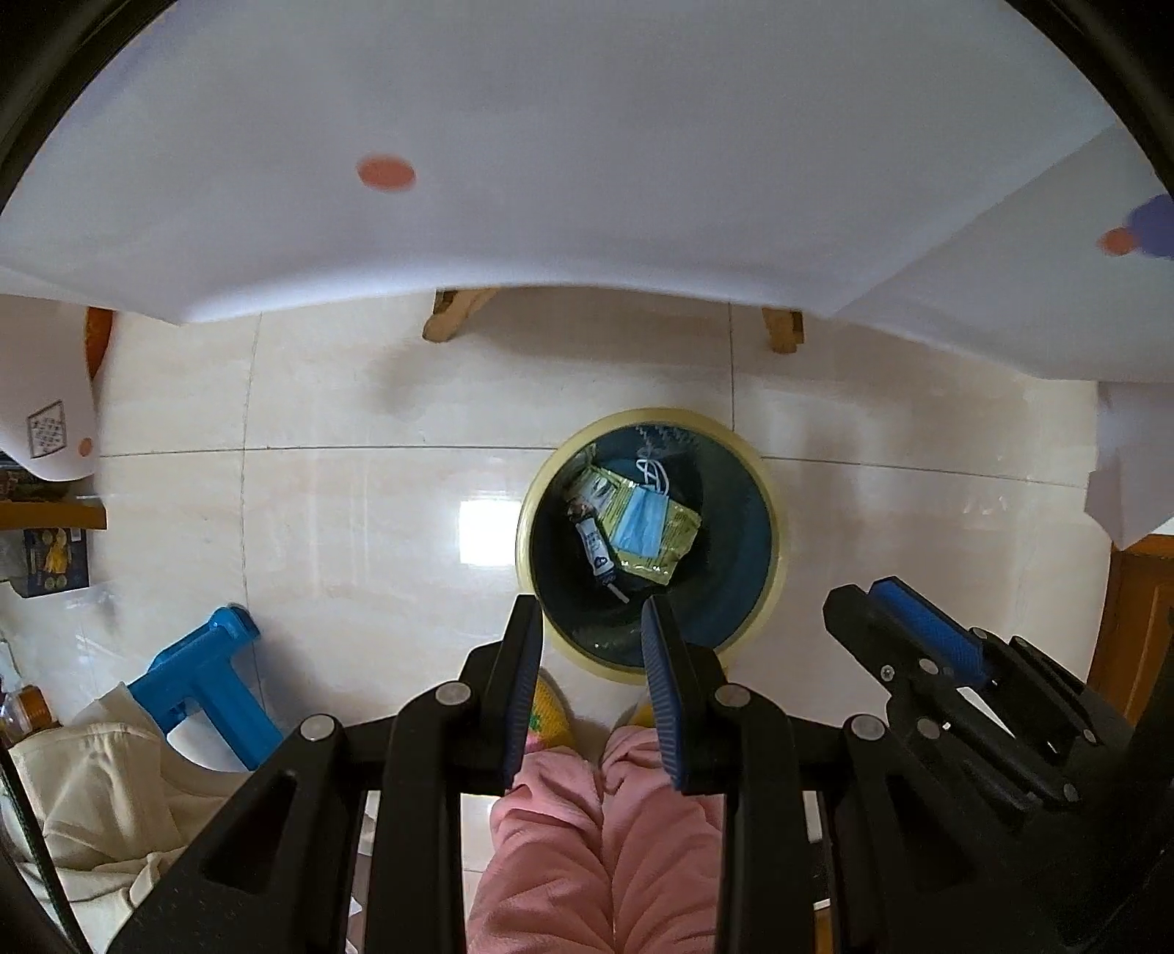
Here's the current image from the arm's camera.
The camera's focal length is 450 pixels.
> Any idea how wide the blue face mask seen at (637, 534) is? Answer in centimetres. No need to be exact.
Approx. 6cm
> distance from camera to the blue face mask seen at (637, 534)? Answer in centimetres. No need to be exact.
Approx. 57cm
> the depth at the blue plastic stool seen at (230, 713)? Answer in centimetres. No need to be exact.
Approx. 46cm
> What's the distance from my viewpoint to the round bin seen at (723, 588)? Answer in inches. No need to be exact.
Approx. 18in
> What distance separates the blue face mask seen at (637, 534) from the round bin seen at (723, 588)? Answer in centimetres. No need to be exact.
Approx. 14cm
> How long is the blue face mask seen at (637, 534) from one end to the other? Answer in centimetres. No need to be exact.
Approx. 8cm
